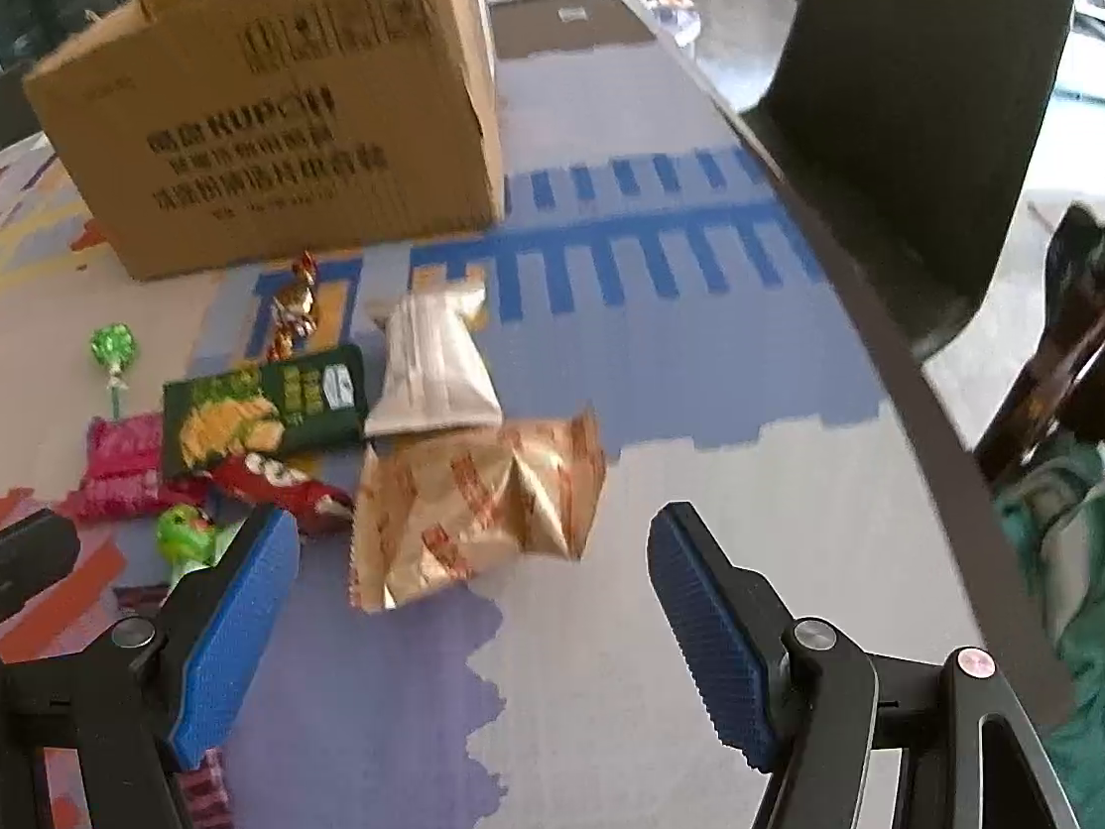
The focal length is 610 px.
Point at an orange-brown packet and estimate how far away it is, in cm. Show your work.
Position in the image: (455, 504)
Edge pixels: (352, 535), (604, 477)
Size in the image = √((604 - 352)² + (535 - 477)²) = 259 px
Real size ≈ 7.6 cm
Depth = focal length · real size / size in the image = 610 · 7.6 / 259 = 17.9 cm
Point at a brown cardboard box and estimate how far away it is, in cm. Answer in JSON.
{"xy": [302, 92], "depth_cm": 24.7}
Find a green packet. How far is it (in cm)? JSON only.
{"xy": [306, 402], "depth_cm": 23.1}
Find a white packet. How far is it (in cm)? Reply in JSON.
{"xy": [439, 383], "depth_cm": 22.3}
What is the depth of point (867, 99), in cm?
54.8
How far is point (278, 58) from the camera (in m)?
0.234
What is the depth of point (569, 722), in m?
0.151
